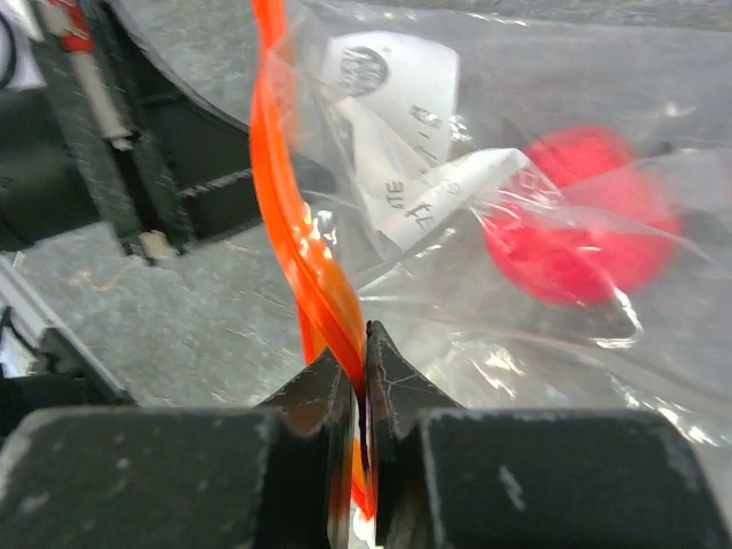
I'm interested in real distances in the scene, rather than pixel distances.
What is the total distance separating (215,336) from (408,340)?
17.8 centimetres

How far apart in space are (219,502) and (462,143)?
10.98 inches

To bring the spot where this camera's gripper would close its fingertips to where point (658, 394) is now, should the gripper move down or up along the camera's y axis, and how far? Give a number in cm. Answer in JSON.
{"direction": "down", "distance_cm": 4.2}

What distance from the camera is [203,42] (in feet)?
1.363

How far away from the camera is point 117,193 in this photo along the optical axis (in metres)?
0.158

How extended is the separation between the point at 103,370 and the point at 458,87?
0.419m

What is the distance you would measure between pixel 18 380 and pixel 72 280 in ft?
0.414

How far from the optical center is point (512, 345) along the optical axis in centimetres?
25.5

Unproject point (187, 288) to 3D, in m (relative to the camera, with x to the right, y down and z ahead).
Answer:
(-0.158, 0.011, 0.395)

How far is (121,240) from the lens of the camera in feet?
0.524

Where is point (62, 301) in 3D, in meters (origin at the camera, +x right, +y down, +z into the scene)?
(-0.340, 0.028, 0.495)

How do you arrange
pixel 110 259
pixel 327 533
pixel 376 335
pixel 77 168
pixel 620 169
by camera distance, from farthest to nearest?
pixel 110 259, pixel 620 169, pixel 77 168, pixel 376 335, pixel 327 533

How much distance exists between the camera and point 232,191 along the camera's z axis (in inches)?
7.78

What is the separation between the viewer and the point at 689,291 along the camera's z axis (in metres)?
0.218

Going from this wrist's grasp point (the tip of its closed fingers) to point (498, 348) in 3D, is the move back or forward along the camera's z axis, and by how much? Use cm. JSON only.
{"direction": "forward", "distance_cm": 10.8}

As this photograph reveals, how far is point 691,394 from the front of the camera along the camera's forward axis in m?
0.214

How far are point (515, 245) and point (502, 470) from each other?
0.721 ft

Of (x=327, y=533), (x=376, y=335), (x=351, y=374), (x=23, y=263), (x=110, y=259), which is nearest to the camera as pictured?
(x=327, y=533)

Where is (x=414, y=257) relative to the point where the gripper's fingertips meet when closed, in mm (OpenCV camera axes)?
(32, -28, 131)

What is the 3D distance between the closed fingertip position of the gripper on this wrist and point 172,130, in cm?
11.4

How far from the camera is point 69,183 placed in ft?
0.535

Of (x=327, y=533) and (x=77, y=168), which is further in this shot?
(x=77, y=168)

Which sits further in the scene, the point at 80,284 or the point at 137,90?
the point at 80,284

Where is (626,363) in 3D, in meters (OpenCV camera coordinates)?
(0.134, 0.045, 0.228)

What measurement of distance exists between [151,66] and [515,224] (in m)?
0.185

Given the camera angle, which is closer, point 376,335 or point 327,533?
point 327,533

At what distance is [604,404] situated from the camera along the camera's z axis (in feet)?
0.758
